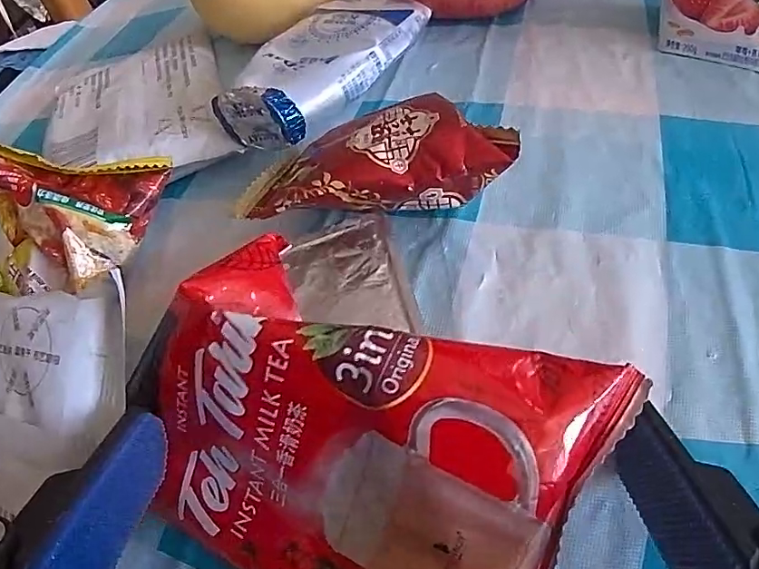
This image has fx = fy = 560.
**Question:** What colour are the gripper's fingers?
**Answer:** Blue and black

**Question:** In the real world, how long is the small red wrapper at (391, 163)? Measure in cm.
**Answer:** 6.9

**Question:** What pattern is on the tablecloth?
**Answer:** It has a checked pattern.

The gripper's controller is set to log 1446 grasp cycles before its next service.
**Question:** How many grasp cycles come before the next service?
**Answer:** 1446 cycles

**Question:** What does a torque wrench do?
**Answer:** It tightens a bolt or nut to a chosen torque.

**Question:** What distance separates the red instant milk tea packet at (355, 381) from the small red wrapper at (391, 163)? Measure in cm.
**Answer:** 7.3

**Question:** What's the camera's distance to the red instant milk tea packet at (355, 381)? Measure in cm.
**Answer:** 9.3

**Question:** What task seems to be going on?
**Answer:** Picking up a drink packet

